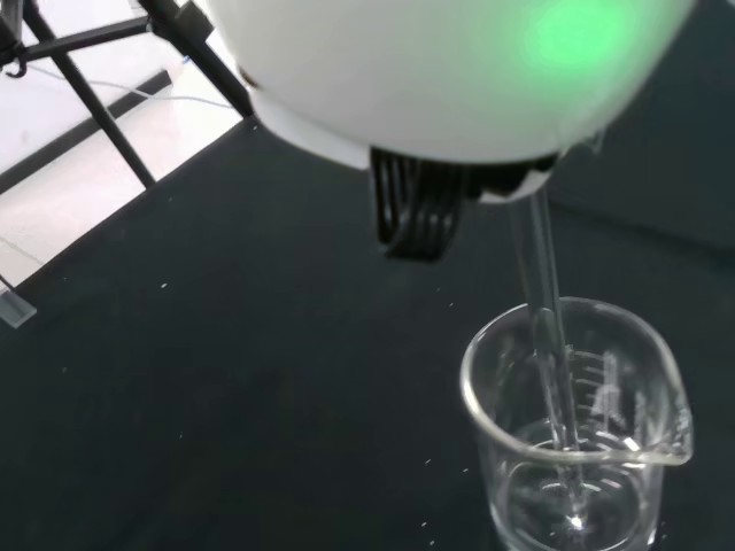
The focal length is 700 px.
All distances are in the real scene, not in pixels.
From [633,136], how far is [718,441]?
0.232 m

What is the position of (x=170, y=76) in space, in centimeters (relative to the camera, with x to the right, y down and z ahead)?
(-66.5, -66.7, 234.6)

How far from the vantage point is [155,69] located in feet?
7.571

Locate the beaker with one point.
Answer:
(574, 426)

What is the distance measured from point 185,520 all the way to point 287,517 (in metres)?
0.050

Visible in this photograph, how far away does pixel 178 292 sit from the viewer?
0.452 m

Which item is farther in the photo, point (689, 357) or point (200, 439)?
point (200, 439)

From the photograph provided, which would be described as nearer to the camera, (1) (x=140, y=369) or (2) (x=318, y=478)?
(2) (x=318, y=478)

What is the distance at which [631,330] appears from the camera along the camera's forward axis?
0.775 ft

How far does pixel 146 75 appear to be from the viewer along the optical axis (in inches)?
89.95

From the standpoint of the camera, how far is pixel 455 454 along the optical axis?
0.324 m

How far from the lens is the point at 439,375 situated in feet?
1.173

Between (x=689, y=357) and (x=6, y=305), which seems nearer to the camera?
(x=689, y=357)

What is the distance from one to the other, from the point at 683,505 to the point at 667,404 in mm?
90

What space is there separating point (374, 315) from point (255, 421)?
0.292ft

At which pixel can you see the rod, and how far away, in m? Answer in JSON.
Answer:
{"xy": [550, 333], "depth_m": 0.254}

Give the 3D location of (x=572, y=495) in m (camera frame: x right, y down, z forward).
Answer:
(0.065, 0.071, 0.228)

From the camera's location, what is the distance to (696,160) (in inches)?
17.08

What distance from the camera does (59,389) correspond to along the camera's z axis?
1.352ft
